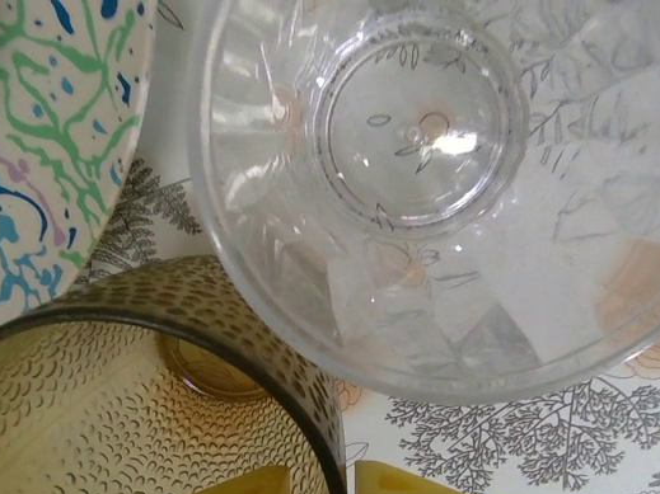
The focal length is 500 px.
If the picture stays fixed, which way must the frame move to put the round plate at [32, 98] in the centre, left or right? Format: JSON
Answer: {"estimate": "left"}
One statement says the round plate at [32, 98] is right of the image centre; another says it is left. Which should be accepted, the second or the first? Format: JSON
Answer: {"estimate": "the second"}
